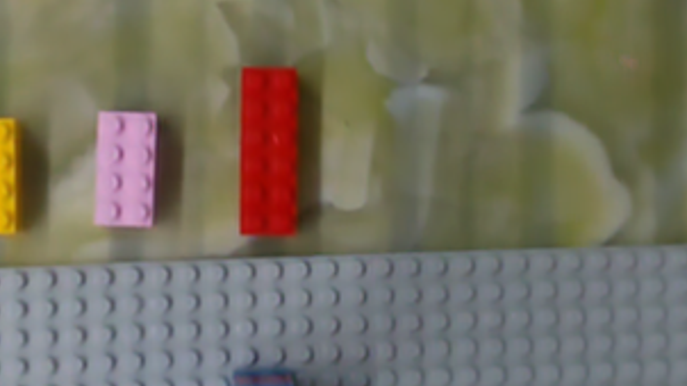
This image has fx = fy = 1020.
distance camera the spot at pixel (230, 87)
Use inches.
11.5 inches
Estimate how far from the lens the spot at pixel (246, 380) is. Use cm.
28.1 centimetres
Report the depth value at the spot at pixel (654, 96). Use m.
0.306 metres
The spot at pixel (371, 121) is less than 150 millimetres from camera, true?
no
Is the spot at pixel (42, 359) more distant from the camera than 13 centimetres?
yes
